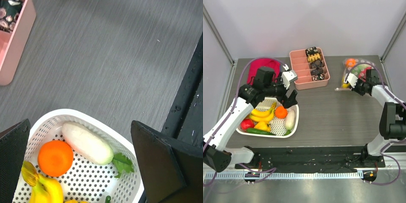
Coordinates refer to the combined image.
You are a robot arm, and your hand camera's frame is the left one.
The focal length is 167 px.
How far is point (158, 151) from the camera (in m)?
0.10
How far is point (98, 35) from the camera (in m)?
0.43
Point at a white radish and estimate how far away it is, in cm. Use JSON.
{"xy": [86, 143], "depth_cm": 34.3}
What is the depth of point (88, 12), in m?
0.44
